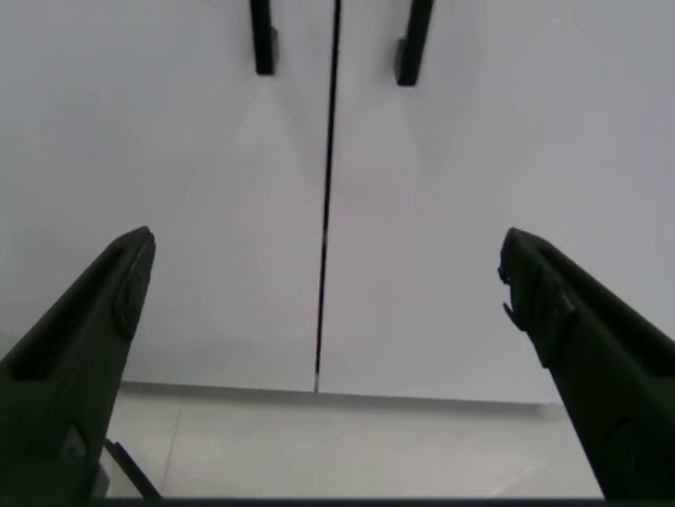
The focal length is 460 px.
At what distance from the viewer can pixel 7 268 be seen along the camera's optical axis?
0.448m

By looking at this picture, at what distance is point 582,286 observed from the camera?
0.100 metres

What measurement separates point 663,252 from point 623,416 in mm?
406

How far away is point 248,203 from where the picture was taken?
1.216 ft

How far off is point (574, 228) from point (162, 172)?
33.5cm

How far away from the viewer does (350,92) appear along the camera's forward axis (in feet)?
0.975

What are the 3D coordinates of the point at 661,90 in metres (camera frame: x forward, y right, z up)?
(0.298, 0.199, 0.100)

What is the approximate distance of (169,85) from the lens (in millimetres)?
292

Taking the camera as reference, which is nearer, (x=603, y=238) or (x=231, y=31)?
(x=231, y=31)

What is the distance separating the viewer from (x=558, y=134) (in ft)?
1.055

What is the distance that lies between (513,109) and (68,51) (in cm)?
28.7

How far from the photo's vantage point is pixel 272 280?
0.449 metres

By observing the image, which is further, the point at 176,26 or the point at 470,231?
the point at 470,231

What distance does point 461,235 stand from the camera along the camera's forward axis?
15.63 inches

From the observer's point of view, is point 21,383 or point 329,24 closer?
point 21,383

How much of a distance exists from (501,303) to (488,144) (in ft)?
0.650

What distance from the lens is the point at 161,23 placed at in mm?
263

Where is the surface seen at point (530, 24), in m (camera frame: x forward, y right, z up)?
(0.266, 0.108, 0.129)

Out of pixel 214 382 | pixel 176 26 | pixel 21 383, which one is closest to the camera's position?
pixel 21 383

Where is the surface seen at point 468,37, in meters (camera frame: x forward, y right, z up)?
(0.271, 0.075, 0.125)

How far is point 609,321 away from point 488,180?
0.901 feet

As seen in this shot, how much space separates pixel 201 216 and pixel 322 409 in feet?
1.447

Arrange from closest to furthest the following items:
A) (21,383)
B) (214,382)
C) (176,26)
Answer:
(21,383)
(176,26)
(214,382)
